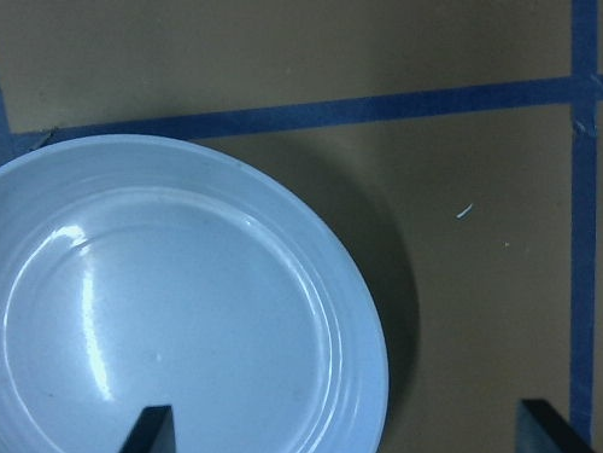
Pixel (352, 122) is how far from the camera?
a: 225mm b: 465mm
-> a
Tell me how far it is between pixel (292, 320) and pixel (169, 110).
a: 144mm b: 102mm
-> b
Guess how far pixel (261, 343) is from the lens.
a: 468mm b: 129mm c: 245mm
-> c
How far from the camera would you say pixel (292, 320) is?
a: 115mm b: 242mm c: 511mm d: 1077mm
-> b
How far are pixel (462, 352) and pixel (15, 327) from each other?
a: 329mm b: 196mm
-> b
